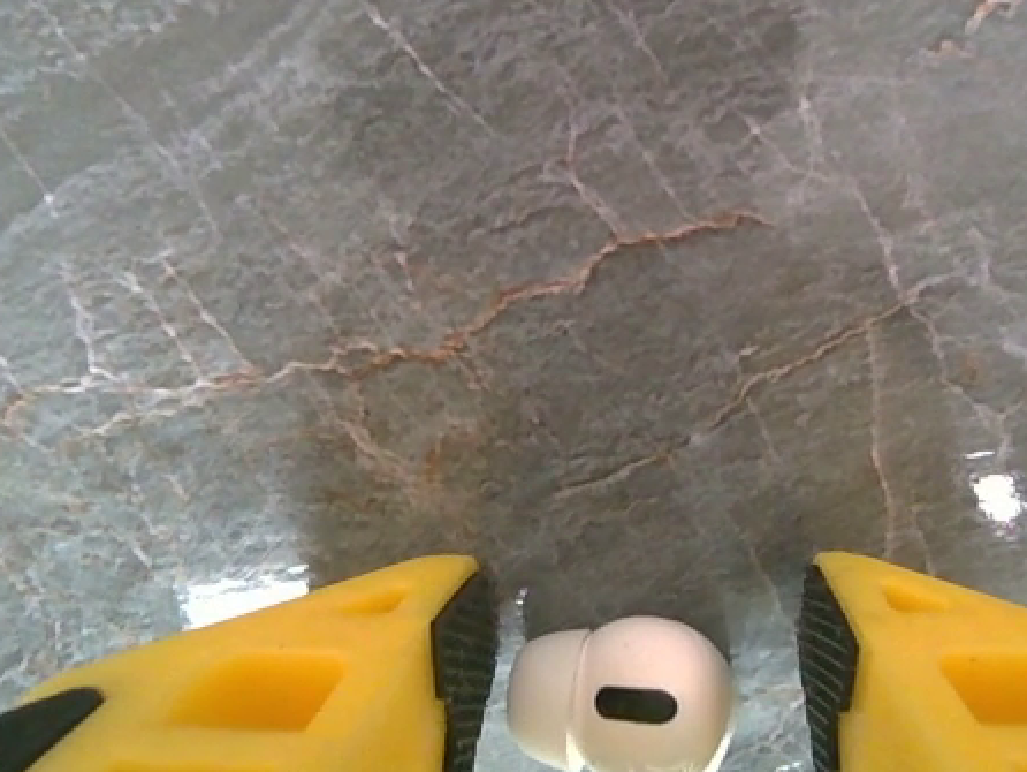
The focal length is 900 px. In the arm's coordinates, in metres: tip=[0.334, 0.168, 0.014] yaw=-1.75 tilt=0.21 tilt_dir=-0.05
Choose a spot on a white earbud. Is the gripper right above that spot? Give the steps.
White earbud: at (625, 699)
Spot straight below the gripper: (641, 594)
Error right in the image ≈ -0.002 m
Error up in the image ≈ -0.004 m
Image right, in the arm's axes = (cos(yaw), sin(yaw)) = (cos(-1.75), sin(-1.75)) = (-0.178, -0.984)
Image up, in the arm's axes = (-sin(yaw), cos(yaw)) = (0.984, -0.178)
Move = error right * image right + error up * image up = -0.002 * (-0.178, -0.984) + (-0.004) * (0.984, -0.178) = (-0.004, 0.003) m
New position = tip + move = (0.334, 0.168) + (-0.004, 0.003) = (0.330, 0.171) m
Length of the move = sqrt((-0.004)^2 + 0.003^2) = 0.005 m
Lined up (within 0.02 m)? 0.005 < 0.02, so yes
